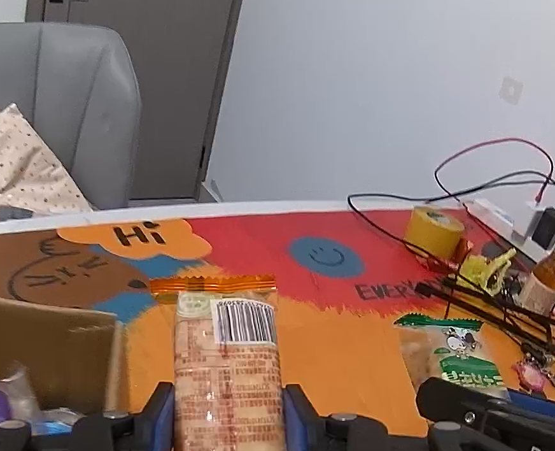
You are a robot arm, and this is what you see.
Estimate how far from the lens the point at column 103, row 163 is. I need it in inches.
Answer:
Around 37.9 in.
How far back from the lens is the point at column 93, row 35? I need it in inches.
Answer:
Around 37.6 in.
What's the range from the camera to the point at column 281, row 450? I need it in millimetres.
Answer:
Around 128 mm.
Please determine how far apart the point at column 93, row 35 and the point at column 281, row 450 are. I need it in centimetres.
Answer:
Around 105.0 cm.
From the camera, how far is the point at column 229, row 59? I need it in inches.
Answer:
Around 79.8 in.
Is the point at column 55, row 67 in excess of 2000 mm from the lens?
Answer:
No.
